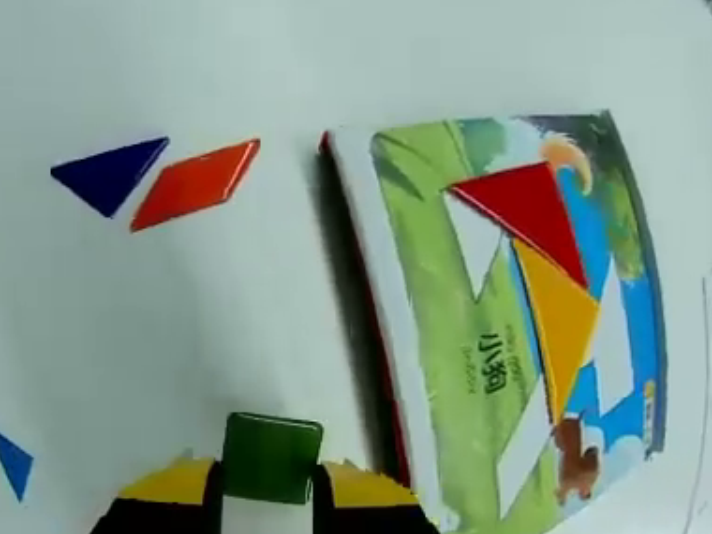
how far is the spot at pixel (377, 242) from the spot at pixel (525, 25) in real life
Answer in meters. It comes to 0.192 meters.
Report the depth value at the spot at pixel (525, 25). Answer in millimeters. I'd say 205 millimeters.
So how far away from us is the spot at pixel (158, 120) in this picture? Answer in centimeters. Its depth is about 14.9 centimeters.
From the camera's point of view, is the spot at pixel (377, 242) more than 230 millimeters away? no
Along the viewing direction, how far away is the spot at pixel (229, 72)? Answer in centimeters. 15.8 centimeters or so.
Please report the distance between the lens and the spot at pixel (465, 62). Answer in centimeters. Looks like 18.8 centimeters.
